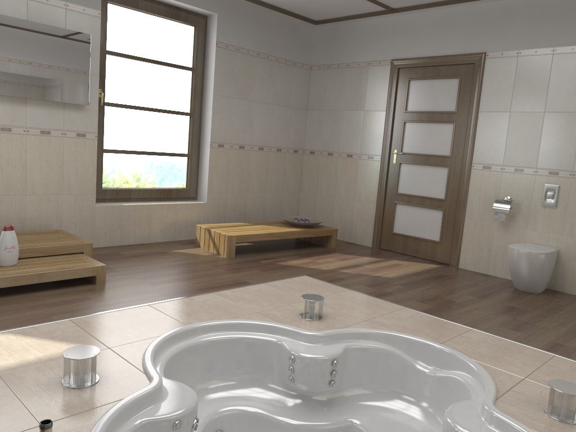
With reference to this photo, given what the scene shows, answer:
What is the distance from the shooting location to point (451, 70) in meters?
5.08

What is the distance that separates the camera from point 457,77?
16.5 ft

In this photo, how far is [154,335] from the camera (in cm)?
272

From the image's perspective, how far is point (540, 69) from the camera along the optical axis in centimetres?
448

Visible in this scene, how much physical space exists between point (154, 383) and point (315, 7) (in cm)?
449

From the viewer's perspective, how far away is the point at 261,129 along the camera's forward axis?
19.5 ft

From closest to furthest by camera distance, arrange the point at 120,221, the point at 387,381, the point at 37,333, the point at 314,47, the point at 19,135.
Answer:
1. the point at 37,333
2. the point at 387,381
3. the point at 19,135
4. the point at 120,221
5. the point at 314,47

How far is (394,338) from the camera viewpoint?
9.82ft

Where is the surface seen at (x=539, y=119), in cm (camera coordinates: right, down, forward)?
(227, -87, 450)

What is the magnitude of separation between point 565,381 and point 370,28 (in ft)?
14.9

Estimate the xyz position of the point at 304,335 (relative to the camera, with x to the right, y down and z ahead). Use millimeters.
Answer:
(96, 695, 2900)

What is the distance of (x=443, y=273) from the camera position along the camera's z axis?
4.80m

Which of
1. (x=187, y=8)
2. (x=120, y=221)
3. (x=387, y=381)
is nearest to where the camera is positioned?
(x=387, y=381)

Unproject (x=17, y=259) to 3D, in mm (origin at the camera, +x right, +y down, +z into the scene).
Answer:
(-1834, 291, 3377)

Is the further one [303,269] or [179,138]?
[179,138]

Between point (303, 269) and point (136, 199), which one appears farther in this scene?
point (136, 199)

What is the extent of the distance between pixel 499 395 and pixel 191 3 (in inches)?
176

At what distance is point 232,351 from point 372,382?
855 mm

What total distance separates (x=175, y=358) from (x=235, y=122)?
3502mm

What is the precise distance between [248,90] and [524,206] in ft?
10.4

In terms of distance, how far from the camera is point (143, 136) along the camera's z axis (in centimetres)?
508

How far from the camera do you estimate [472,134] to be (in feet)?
16.2

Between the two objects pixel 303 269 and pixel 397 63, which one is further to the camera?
pixel 397 63
